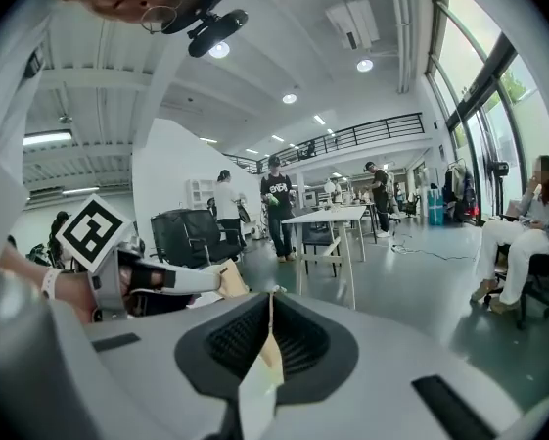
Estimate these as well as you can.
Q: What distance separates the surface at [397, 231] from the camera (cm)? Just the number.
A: 267.4
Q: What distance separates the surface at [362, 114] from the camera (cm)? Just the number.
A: 425.9
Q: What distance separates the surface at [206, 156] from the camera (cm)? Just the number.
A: 380.1
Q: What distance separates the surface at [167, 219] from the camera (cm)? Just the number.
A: 209.1
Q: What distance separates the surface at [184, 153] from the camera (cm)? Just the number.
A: 323.3
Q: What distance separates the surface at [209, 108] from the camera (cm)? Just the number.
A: 510.6
